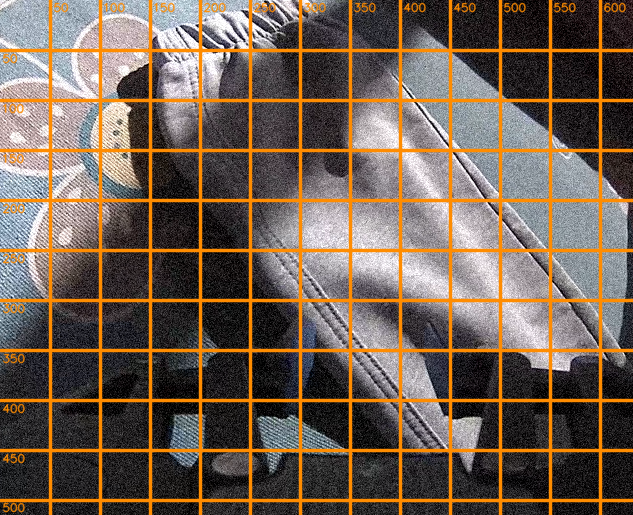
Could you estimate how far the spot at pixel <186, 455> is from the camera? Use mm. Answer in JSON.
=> {"answer_mm": 163}
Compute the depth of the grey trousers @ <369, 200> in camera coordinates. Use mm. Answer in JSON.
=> {"answer_mm": 238}
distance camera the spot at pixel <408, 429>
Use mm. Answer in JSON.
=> {"answer_mm": 193}
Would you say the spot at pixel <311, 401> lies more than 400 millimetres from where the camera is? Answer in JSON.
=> {"answer": false}
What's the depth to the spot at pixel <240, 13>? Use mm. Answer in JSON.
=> {"answer_mm": 244}
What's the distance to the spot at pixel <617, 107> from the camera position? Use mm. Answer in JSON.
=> {"answer_mm": 479}
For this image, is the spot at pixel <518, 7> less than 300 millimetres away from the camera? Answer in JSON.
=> {"answer": false}
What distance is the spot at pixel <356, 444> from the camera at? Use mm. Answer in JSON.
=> {"answer_mm": 196}
